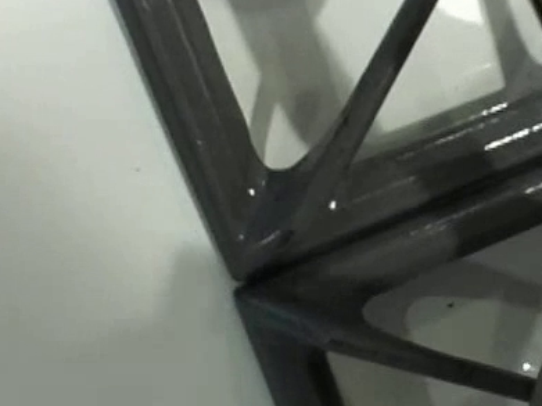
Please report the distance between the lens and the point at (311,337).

~29.1 cm

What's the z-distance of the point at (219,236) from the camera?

~29.0 cm

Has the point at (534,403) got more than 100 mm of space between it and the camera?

yes

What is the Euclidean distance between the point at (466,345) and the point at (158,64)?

~14.4 cm

